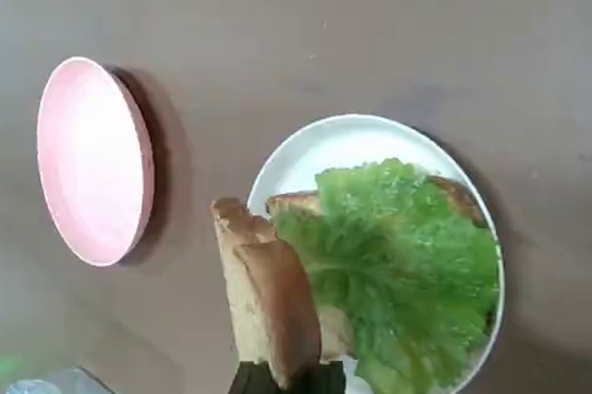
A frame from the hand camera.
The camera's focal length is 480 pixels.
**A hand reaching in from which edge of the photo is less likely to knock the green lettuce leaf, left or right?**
left

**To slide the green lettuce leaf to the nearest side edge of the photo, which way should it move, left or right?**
right

